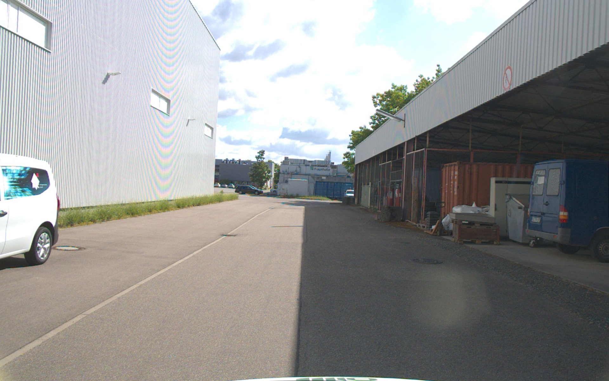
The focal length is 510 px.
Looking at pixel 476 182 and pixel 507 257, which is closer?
pixel 507 257

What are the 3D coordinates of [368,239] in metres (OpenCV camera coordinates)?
(1.81, 1.53, 15.79)

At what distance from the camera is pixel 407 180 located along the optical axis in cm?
2539

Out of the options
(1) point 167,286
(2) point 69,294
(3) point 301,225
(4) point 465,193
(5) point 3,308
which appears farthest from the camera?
(3) point 301,225

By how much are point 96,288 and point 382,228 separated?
14.4m

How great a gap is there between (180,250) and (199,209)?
17.9m

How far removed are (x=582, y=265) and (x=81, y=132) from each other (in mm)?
18787

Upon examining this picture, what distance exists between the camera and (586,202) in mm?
11833

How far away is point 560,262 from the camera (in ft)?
37.1

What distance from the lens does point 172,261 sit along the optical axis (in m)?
10.6

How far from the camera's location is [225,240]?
50.3 feet

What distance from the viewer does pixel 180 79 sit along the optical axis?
121ft

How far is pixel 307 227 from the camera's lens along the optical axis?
20389mm

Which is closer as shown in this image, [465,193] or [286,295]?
[286,295]

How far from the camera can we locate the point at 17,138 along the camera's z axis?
54.2 feet

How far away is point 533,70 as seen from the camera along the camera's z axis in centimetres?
1128

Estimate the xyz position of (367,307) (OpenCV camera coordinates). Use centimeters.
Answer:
(76, 150, 673)

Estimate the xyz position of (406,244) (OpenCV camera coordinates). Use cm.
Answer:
(273, 154, 1438)

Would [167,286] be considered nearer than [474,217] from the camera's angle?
Yes

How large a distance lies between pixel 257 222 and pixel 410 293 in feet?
53.0

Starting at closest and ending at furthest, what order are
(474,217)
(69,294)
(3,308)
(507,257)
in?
(3,308)
(69,294)
(507,257)
(474,217)

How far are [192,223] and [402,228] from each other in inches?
328

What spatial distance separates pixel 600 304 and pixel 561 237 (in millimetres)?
5239
